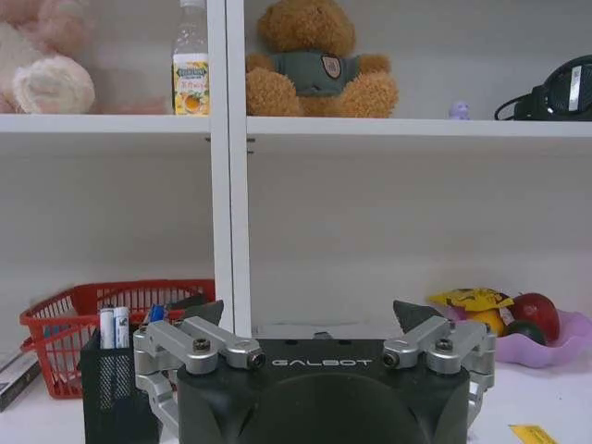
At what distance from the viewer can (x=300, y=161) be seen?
24.84 inches

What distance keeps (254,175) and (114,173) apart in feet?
0.760

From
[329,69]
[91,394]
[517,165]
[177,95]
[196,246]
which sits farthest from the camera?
[517,165]

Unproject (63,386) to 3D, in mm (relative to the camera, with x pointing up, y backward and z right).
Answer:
(-206, -455, -291)

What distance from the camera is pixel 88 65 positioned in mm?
578

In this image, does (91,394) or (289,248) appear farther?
(289,248)

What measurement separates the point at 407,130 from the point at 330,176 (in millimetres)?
243

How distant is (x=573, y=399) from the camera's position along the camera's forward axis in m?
0.453

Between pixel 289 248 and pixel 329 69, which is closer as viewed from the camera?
pixel 329 69

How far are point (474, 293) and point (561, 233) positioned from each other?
10.41 inches

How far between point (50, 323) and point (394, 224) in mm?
544

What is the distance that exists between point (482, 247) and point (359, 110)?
0.421 meters

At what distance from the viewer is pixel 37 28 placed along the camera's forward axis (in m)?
0.482

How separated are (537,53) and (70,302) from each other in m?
0.923

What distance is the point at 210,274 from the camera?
0.630m

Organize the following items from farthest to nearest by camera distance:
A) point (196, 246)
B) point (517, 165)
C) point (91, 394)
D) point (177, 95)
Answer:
point (517, 165), point (196, 246), point (177, 95), point (91, 394)

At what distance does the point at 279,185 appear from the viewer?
2.068 ft

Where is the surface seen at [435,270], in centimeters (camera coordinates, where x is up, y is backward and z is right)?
(-8.7, -68.1, 27.1)

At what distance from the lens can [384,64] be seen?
0.539 metres

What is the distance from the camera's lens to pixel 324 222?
647mm

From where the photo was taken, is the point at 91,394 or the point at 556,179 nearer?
the point at 91,394

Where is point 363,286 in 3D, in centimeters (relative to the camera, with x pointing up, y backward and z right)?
(-11.4, -66.7, 13.3)

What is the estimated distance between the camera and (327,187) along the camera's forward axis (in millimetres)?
641
